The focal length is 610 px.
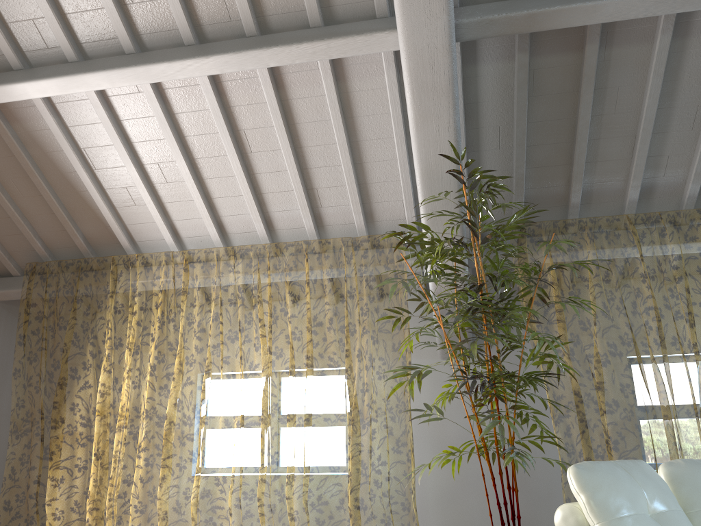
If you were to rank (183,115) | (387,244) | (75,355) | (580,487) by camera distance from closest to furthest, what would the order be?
(580,487)
(183,115)
(387,244)
(75,355)

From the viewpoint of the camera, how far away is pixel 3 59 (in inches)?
168

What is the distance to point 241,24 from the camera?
13.0ft

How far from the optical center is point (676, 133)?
4.31m

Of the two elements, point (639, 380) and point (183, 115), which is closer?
point (183, 115)

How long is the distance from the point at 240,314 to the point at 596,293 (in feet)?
24.5

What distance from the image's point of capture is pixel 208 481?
1274cm

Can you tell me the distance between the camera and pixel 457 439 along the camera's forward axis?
526cm

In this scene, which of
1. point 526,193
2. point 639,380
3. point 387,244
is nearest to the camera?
point 526,193

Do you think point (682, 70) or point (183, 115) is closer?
point (682, 70)

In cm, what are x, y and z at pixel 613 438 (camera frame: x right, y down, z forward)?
(401, 268, 925)

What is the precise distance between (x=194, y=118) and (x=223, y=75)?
454 mm

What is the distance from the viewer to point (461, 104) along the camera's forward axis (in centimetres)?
419

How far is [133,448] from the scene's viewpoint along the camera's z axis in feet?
44.8

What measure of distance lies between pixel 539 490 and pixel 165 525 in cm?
1737

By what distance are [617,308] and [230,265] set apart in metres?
7.85

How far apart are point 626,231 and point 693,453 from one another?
352 cm

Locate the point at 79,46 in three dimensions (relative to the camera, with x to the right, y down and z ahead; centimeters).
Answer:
(-185, -148, 414)

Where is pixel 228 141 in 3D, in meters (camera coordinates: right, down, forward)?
(-0.92, -0.91, 4.55)

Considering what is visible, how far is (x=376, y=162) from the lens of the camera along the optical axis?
4.67 meters

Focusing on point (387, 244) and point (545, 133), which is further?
point (387, 244)

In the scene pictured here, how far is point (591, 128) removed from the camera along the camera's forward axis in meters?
4.33

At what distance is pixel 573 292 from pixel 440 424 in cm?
609
